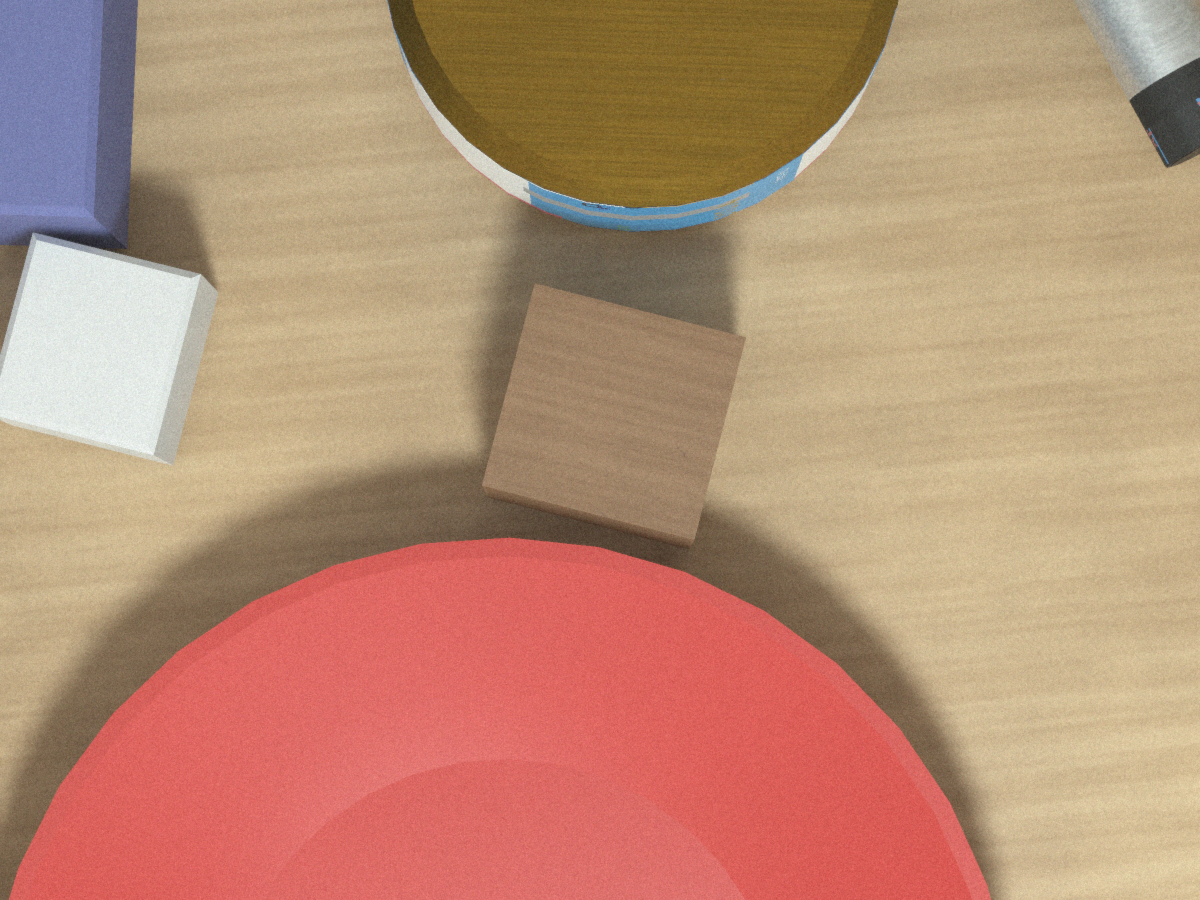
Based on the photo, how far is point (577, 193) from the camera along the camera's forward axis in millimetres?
498

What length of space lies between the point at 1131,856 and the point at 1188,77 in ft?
0.431

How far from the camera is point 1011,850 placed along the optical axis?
1.710 ft

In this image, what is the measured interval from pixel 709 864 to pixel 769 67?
13.3cm

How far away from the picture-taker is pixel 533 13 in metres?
0.497

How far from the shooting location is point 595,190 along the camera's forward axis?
0.497 m

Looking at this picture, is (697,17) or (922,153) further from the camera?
(922,153)

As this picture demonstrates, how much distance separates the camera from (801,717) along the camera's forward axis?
0.504m

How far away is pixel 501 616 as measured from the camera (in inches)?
19.95

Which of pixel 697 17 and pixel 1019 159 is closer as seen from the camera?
pixel 697 17

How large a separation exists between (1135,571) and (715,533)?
0.072m

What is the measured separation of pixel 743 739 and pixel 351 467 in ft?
0.268

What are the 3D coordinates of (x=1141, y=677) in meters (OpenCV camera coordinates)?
(0.092, 0.039, 0.524)

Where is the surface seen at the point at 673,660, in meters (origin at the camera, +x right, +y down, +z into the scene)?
(0.012, 0.035, 0.507)

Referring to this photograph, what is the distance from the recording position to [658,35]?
19.56 inches

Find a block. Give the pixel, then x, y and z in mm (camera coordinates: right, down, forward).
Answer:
(104, 348), at (-81, -17, 502)

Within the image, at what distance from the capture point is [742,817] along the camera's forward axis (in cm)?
51.4
